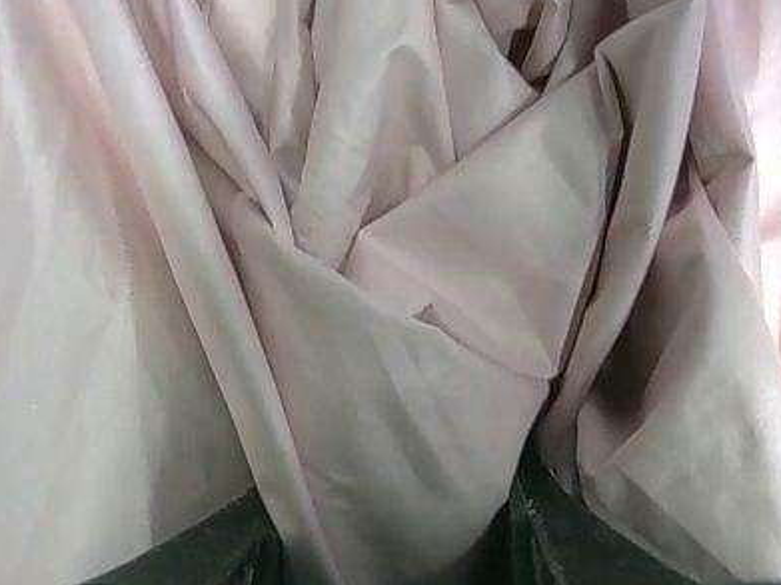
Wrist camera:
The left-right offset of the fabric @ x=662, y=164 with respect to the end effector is 34 millimetres right.
